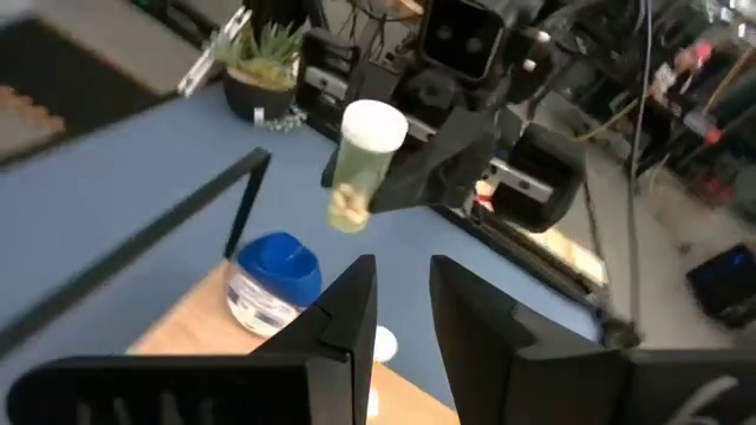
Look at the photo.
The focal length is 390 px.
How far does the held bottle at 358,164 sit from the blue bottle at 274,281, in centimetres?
~14.0cm
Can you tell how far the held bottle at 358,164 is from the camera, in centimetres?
~16.2cm
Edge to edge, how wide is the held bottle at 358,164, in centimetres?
~2.3cm
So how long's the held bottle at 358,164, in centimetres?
~6.0cm
